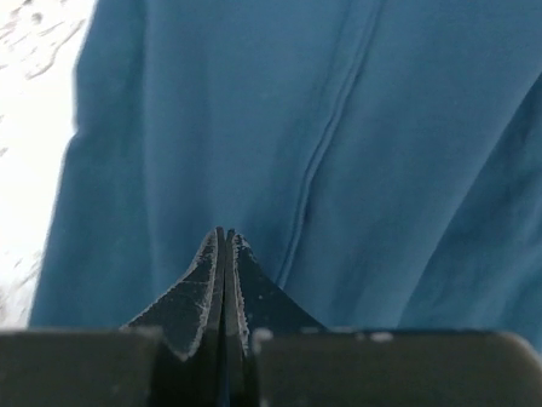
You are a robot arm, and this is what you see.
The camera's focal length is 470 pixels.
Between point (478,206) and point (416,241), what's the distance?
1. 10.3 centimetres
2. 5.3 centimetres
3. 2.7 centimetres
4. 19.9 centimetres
3
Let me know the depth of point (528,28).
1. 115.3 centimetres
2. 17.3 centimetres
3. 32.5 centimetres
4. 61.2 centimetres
2
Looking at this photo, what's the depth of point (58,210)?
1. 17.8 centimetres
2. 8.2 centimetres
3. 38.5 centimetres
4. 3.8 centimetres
1
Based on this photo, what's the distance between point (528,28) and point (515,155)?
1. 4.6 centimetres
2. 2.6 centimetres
1
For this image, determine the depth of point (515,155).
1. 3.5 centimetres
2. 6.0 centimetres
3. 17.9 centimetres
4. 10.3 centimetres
3
